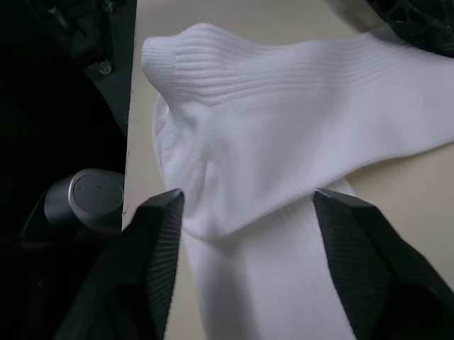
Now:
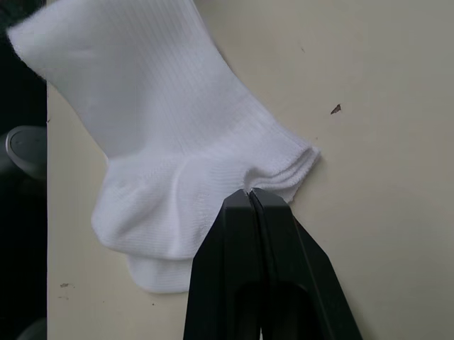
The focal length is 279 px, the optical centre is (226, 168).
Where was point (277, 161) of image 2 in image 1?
moved
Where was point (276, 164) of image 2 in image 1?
moved
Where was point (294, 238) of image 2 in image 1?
on the gripper
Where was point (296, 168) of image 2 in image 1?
moved
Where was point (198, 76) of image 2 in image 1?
hidden
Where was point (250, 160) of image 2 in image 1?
moved
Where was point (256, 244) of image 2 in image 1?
on the gripper
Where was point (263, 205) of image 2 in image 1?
on the gripper
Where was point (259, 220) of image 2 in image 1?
on the gripper
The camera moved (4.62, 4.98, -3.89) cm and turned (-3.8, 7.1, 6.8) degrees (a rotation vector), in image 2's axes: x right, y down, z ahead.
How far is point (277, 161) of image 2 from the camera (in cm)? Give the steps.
In image 1: it moved, so can't triangulate
Estimated depth ≈ 11.1 cm
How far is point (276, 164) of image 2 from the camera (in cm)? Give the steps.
In image 1: it moved, so can't triangulate
Estimated depth ≈ 11.1 cm
